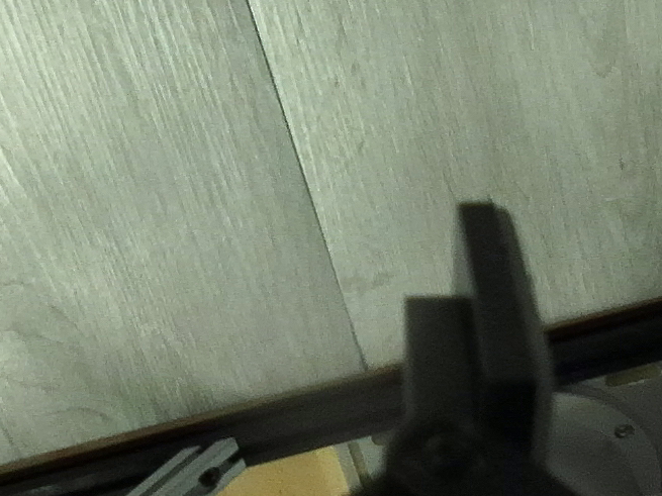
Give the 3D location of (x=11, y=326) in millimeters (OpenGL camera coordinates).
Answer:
(-146, -36, -508)

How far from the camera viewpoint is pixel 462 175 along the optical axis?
1.570 ft

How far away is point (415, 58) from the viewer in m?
0.45

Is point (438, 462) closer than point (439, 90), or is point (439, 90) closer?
point (438, 462)

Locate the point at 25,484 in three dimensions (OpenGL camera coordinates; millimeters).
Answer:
(-146, -114, -534)

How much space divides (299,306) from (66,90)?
142 mm

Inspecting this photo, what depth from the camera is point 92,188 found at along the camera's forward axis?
47.7 centimetres

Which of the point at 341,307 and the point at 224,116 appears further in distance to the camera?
the point at 341,307

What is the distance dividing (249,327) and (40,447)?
122 millimetres

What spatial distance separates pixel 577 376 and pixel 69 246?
0.25m

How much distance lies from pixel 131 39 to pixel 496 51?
0.493 ft

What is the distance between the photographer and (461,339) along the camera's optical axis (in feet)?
0.42

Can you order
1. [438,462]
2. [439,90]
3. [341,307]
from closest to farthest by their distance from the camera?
[438,462]
[439,90]
[341,307]

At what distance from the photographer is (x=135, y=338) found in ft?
1.68

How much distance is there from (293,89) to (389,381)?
0.15m

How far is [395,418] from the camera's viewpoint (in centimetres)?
51.7

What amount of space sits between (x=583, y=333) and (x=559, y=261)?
0.04 metres

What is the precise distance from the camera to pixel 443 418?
0.373 ft

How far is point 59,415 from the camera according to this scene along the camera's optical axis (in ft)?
1.74

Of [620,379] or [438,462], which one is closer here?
[438,462]

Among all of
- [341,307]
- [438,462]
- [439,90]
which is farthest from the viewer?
[341,307]

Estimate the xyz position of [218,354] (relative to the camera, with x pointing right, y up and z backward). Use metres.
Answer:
(-0.052, -0.050, -0.518)

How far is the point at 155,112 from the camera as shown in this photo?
462 mm
